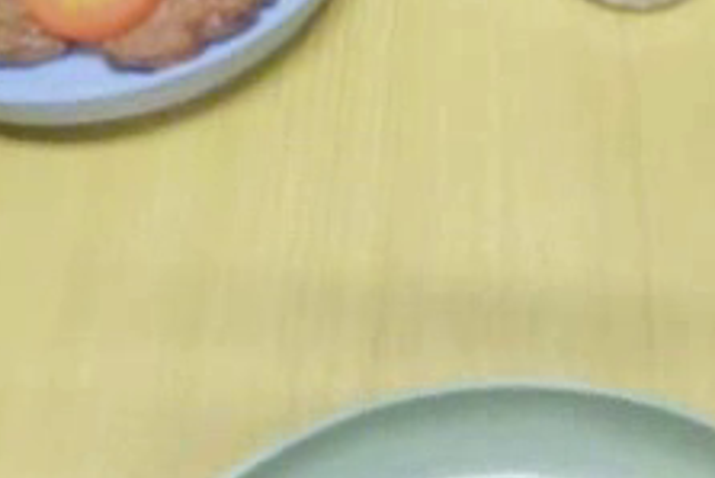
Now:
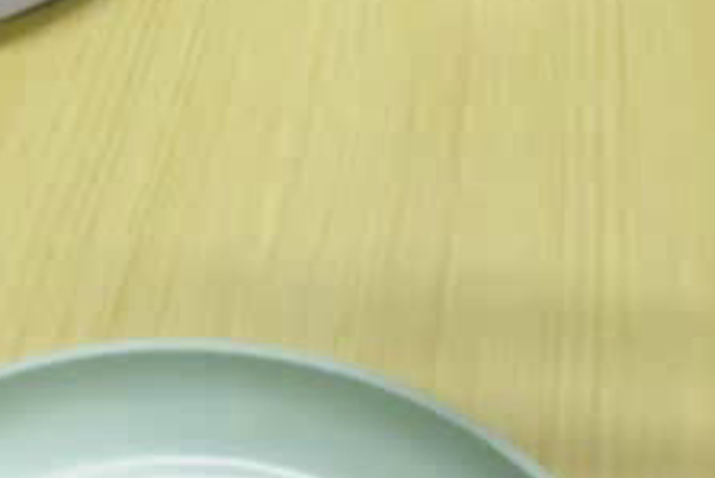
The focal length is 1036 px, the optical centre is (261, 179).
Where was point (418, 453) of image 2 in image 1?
[666, 452]
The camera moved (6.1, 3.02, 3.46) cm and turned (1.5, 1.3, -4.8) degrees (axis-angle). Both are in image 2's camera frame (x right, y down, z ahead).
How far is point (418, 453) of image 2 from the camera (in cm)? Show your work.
Same point in image 1: (666, 452)
Lens distortion: too large to triangulate
Depth ≈ 21.2 cm
